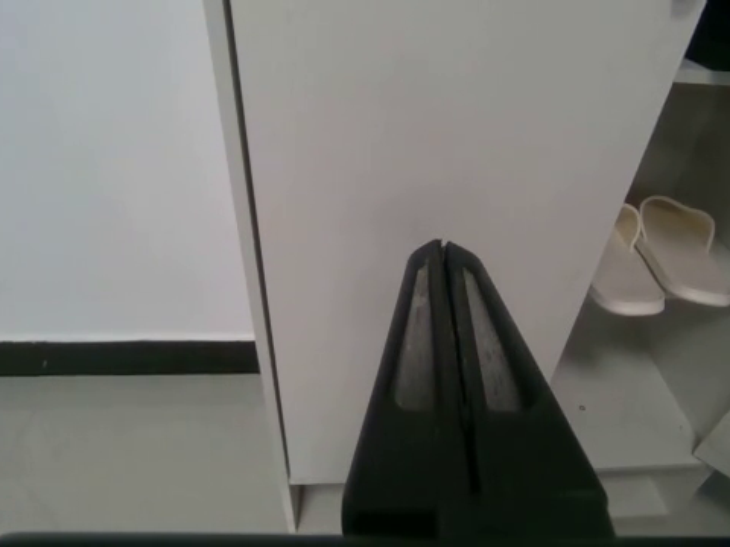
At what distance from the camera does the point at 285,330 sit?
326mm

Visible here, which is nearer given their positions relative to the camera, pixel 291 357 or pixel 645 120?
pixel 645 120

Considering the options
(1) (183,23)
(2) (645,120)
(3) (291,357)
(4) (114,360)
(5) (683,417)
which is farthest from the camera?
(4) (114,360)

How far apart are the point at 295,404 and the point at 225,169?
10.68 inches

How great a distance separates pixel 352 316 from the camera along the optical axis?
0.323 metres

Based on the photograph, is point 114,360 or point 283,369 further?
point 114,360

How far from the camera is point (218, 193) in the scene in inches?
21.51

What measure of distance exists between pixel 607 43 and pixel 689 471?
0.512m

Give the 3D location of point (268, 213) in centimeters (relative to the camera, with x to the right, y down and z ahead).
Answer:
(-5.1, -3.2, 27.0)

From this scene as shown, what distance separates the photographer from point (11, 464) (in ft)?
2.024

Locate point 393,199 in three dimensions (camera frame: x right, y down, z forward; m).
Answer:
(0.016, -0.040, 0.270)

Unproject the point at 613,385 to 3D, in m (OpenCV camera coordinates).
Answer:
(0.293, 0.132, 0.566)

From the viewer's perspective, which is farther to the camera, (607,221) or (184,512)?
(184,512)

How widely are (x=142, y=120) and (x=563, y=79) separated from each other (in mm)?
409

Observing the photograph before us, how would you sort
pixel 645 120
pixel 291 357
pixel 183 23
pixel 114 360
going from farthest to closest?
pixel 114 360 > pixel 183 23 > pixel 291 357 > pixel 645 120

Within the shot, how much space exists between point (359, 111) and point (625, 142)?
141 millimetres

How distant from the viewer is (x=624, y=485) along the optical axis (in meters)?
0.586

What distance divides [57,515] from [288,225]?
513mm

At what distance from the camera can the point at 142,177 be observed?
0.534 m

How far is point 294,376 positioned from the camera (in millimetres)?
355

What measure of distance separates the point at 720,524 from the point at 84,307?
823 mm

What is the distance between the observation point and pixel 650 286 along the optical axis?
39.5 centimetres

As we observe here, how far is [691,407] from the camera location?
523mm
